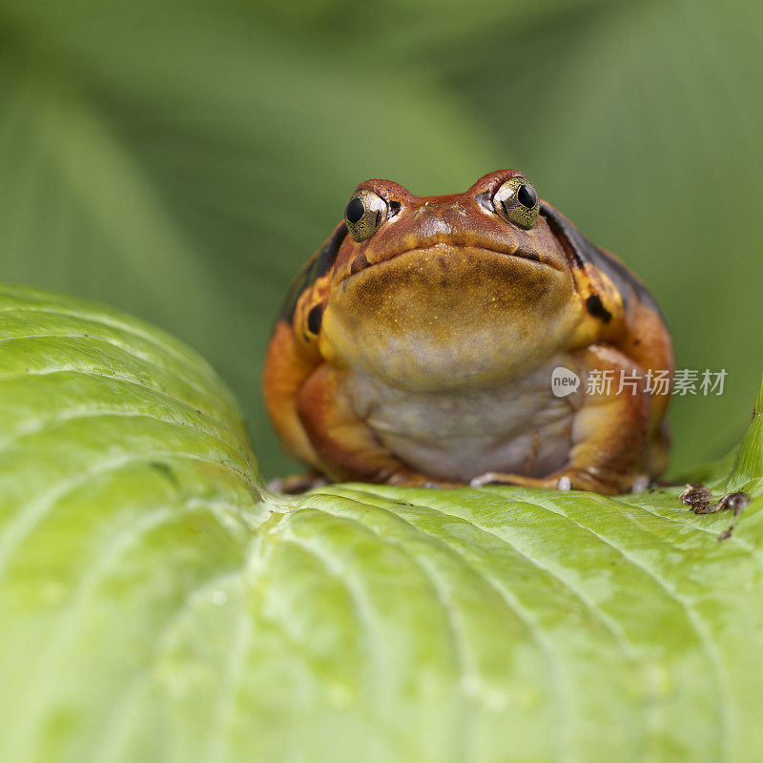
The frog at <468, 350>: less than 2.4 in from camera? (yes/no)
no
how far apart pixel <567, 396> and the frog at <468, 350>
0.8 in
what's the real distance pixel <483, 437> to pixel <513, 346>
0.7 in
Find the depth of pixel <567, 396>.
6.2 in
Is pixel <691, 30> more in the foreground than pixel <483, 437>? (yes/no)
no
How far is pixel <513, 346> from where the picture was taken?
5.7 in
